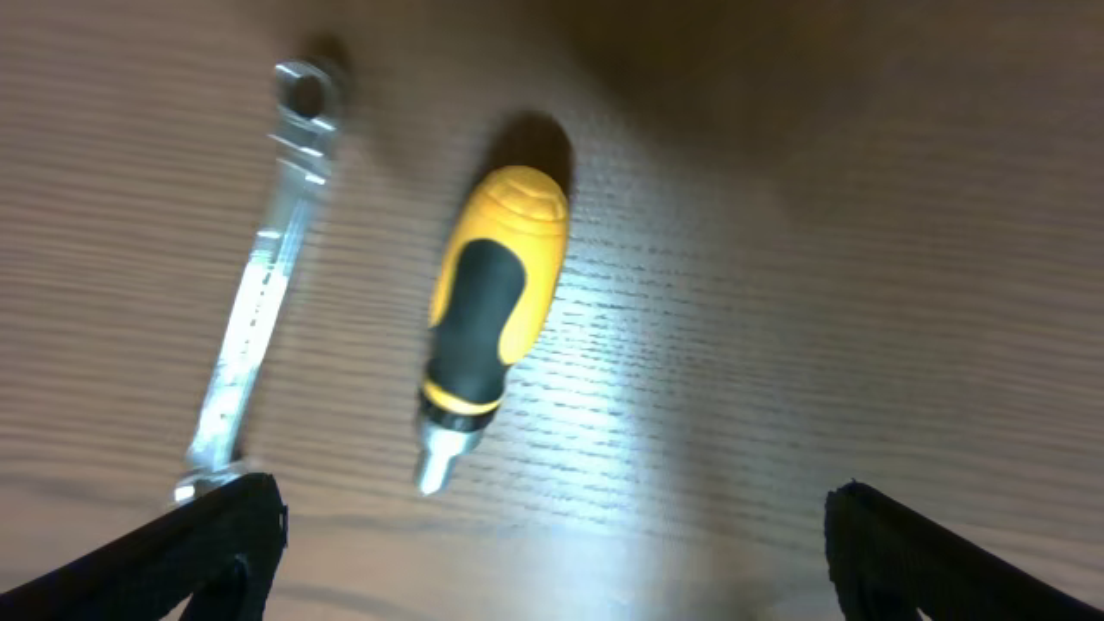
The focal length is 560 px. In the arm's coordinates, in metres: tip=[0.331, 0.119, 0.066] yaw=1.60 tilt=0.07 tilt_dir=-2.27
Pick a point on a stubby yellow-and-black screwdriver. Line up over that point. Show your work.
Stubby yellow-and-black screwdriver: at (490, 294)
Spot straight below the gripper: (567, 316)
Error right in the picture ≈ -0.018 m
Error up in the picture ≈ 0.018 m
Picture right, in the arm's axes = (cos(yaw), sin(yaw)) = (cos(1.60), sin(1.60)) = (-0.029, 1.000)
Picture up, in the arm's axes = (-sin(yaw), cos(yaw)) = (-1.000, -0.029)
Move = error right × picture right + error up × picture up = -0.018 × (-0.029, 1.000) + 0.018 × (-1.000, -0.029) = (-0.017, -0.019) m
Target = tip + move = (0.331, 0.119) + (-0.017, -0.019) = (0.314, 0.100) m
Length of the move = √((-0.017)² + (-0.019)²) = 0.025 m
Already lined up (within 0.02 m)? 0.025 ≥ 0.02, so no
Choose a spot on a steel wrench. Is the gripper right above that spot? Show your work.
Steel wrench: at (261, 294)
Spot straight below the gripper: (567, 316)
Error right in the picture ≈ -0.093 m
Error up in the picture ≈ 0.006 m
Picture right, in the arm's axes = (cos(yaw), sin(yaw)) = (cos(1.60), sin(1.60)) = (-0.029, 1.000)
Picture up, in the arm's axes = (-sin(yaw), cos(yaw)) = (-1.000, -0.029)
Move = error right × picture right + error up × picture up = -0.093 × (-0.029, 1.000) + 0.006 × (-1.000, -0.029) = (-0.003, -0.093) m
Target = tip + move = (0.331, 0.119) + (-0.003, -0.093) = (0.328, 0.026) m
Length of the move = √((-0.003)² + (-0.093)²) = 0.093 m
Lined up (within 0.02 m)? 0.093 ≥ 0.02, so no
